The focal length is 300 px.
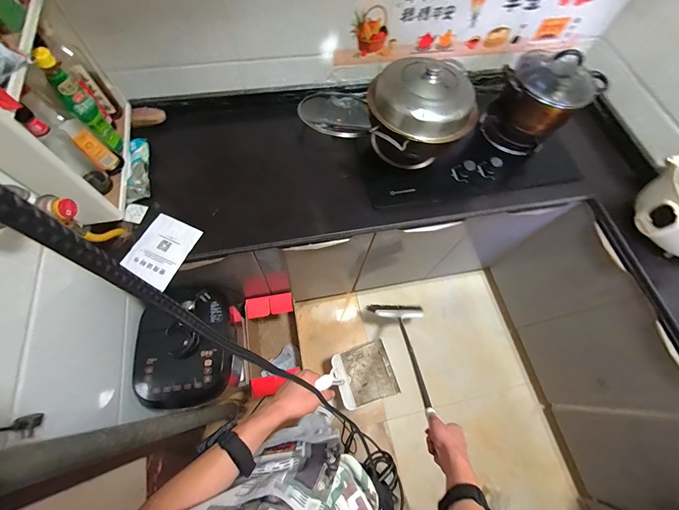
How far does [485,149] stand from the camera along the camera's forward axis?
3.614ft

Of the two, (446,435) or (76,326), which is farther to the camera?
(76,326)

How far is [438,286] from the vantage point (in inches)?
62.04

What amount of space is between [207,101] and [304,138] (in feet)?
1.086

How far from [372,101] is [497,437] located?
1526mm

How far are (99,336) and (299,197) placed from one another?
0.737 meters

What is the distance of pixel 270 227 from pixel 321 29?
649mm

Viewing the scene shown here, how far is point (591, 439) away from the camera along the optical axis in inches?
50.19

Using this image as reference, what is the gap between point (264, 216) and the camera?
3.718 feet

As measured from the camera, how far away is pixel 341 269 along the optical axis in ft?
4.836

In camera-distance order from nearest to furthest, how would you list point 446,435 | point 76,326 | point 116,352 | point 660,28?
point 446,435 < point 76,326 < point 116,352 < point 660,28

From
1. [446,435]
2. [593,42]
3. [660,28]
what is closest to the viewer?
[446,435]

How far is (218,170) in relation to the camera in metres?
1.155

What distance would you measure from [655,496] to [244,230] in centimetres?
168.9

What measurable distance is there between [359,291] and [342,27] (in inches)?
43.85

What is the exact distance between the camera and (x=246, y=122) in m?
1.078

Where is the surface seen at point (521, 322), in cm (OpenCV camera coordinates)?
(86.9, 32.4, 143.3)

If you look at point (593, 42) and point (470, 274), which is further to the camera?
point (470, 274)

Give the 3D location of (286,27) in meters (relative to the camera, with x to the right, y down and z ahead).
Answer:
(-0.155, -0.667, 0.879)

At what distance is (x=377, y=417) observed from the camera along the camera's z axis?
52.66 inches

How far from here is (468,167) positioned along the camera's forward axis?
0.932m

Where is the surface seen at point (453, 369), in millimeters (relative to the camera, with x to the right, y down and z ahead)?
(536, 534, 1405)

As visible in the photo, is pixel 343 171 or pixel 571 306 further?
pixel 571 306
